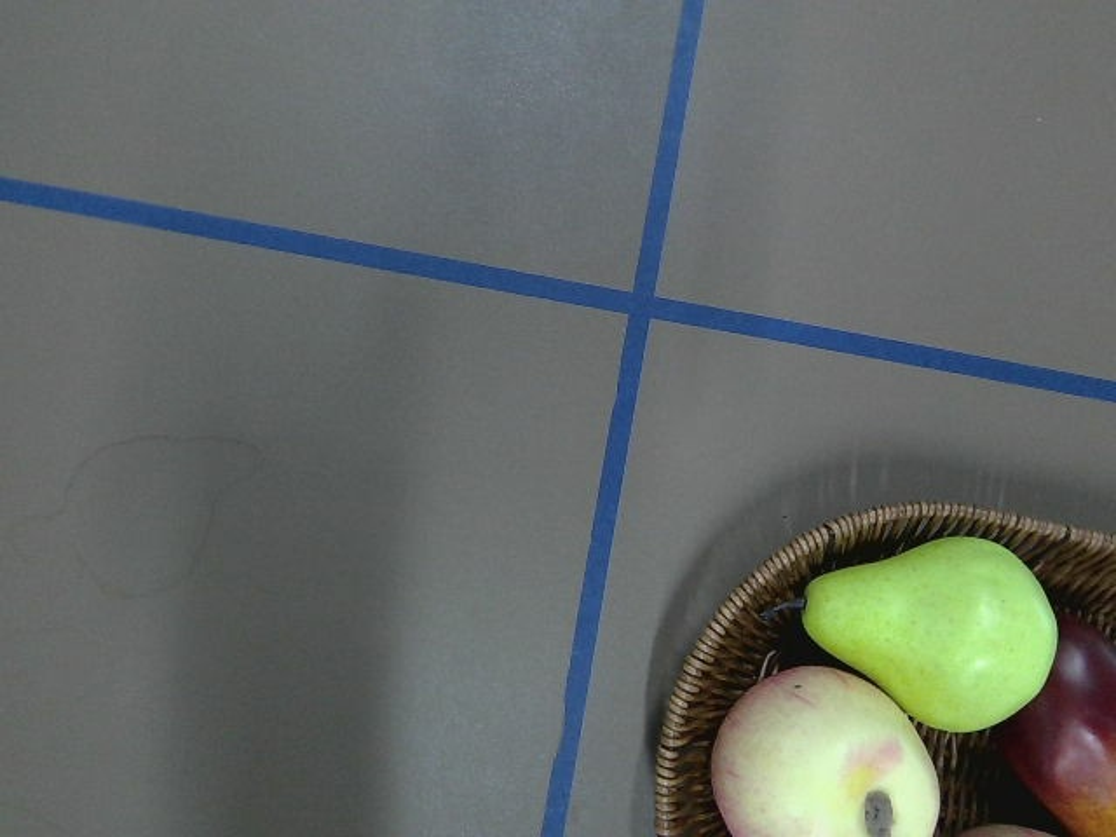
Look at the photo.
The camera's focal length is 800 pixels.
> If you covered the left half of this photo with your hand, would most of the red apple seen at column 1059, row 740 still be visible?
yes
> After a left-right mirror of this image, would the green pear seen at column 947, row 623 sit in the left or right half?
left
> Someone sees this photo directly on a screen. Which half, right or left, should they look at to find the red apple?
right
